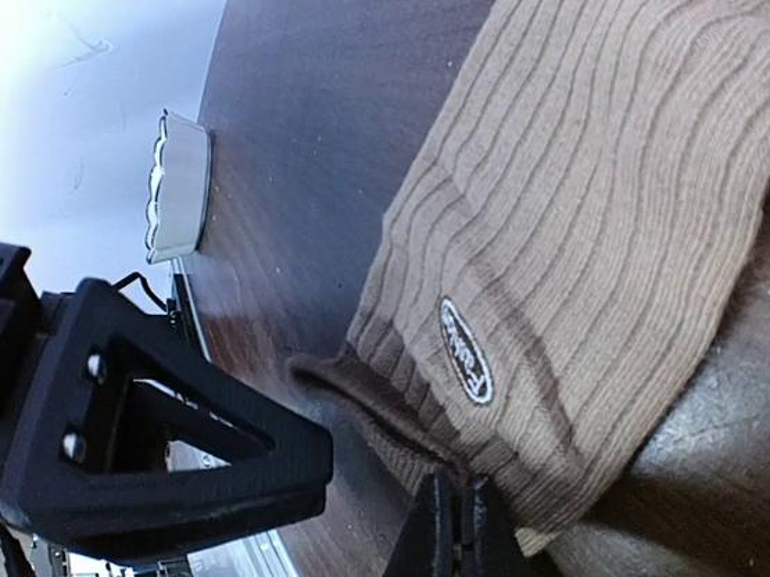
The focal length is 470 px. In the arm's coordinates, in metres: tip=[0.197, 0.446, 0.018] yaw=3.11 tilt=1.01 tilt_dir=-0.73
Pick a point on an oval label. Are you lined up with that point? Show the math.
Oval label: at (466, 355)
Going straight down, the gripper lands at: (459, 492)
Offset right in the image: about 0.006 m
Offset up in the image: about 0.031 m
Image right, in the arm's axes = (cos(yaw), sin(yaw)) = (cos(3.11), sin(3.11)) = (-1.000, 0.032)
Image up, in the arm's axes = (-sin(yaw), cos(yaw)) = (-0.032, -1.000)
Move = offset right * image right + offset up * image up = 0.006 * (-1.000, 0.032) + 0.031 * (-0.032, -1.000) = (-0.007, -0.031) m
Goal = tip + move = (0.197, 0.446) + (-0.007, -0.031) = (0.190, 0.415) m
Distance to move = sqrt((-0.007)^2 + (-0.031)^2) = 0.032 m
Lined up (within 0.02 m)? 0.032 >= 0.02, so no
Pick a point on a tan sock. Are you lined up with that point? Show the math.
Tan sock: at (572, 219)
Going straight down, the gripper lands at: (459, 492)
Offset right in the image: about 0.032 m
Offset up in the image: about 0.054 m
Image right, in the arm's axes = (cos(yaw), sin(yaw)) = (cos(3.11), sin(3.11)) = (-1.000, 0.032)
Image up, in the arm's axes = (-sin(yaw), cos(yaw)) = (-0.032, -1.000)
Move = offset right * image right + offset up * image up = 0.032 * (-1.000, 0.032) + 0.054 * (-0.032, -1.000) = (-0.034, -0.053) m
Goal = tip + move = (0.197, 0.446) + (-0.034, -0.053) = (0.163, 0.393) m
Distance to move = sqrt((-0.034)^2 + (-0.053)^2) = 0.063 m
Lined up (within 0.02 m)? 0.063 >= 0.02, so no
